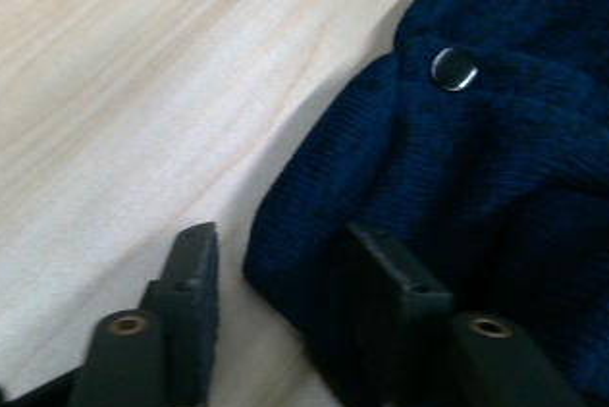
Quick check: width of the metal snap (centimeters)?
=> 1.2cm
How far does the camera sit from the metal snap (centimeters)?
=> 10.3cm
